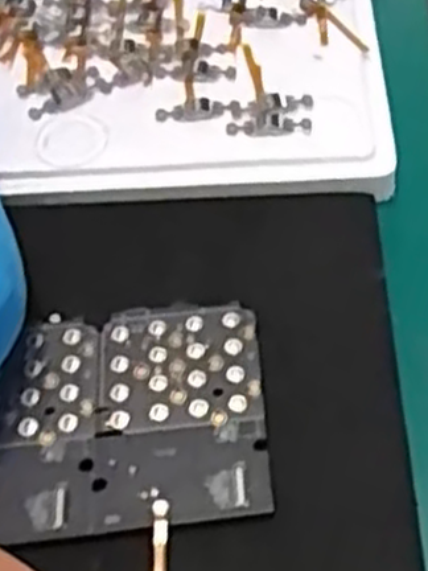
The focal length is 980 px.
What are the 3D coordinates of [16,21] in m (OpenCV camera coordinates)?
(-0.091, -0.122, 0.452)

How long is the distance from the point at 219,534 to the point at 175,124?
0.569 feet

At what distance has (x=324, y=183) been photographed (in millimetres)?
393

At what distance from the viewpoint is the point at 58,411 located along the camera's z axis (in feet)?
1.116

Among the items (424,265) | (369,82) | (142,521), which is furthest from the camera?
(369,82)

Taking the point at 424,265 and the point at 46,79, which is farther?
the point at 46,79

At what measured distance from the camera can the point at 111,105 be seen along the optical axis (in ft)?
1.370

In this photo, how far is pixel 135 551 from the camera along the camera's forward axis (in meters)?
0.312

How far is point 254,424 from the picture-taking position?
330mm

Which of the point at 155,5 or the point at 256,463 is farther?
the point at 155,5

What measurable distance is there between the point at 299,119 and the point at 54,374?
0.144 meters

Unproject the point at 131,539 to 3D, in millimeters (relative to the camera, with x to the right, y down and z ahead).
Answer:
(-24, 77, 314)

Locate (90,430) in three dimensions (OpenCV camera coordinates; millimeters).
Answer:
(-40, 47, 336)

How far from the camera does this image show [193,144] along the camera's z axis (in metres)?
0.404

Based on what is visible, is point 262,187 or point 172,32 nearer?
point 262,187

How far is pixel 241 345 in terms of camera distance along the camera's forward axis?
34.8cm

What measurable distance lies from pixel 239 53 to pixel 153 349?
155 mm

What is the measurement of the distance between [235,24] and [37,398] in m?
0.199

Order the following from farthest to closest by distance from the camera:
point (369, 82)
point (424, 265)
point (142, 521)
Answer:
1. point (369, 82)
2. point (424, 265)
3. point (142, 521)

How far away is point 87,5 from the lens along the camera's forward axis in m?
0.460

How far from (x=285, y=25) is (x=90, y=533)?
241 millimetres

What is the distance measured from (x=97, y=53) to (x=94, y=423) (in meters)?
0.180

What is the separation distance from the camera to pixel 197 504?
317mm
